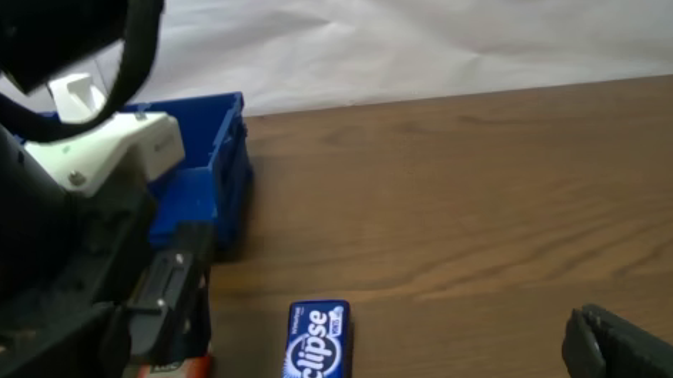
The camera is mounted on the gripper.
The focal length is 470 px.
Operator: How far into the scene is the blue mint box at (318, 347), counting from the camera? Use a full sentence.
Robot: Looking through the camera, the blue mint box at (318, 347) is about 26.7 centimetres away.
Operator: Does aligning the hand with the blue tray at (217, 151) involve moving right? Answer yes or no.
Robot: no
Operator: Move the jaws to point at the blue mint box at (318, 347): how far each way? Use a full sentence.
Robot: Centering the claw on the blue mint box at (318, 347) means moving it 2.2 centimetres left and 14.6 centimetres down.
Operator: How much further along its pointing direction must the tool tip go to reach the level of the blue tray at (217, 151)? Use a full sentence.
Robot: The forward distance from the fingertips along the tool axis to the blue tray at (217, 151) is 25.2 centimetres.
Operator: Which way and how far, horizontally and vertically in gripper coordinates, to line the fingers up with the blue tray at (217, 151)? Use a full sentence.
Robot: To line the gripper up with the blue tray at (217, 151) in its own frame, it should move 11.1 centimetres left and 9.4 centimetres down.
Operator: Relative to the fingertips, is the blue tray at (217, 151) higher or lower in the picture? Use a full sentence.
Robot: In the picture, the blue tray at (217, 151) appears higher than the fingertips.
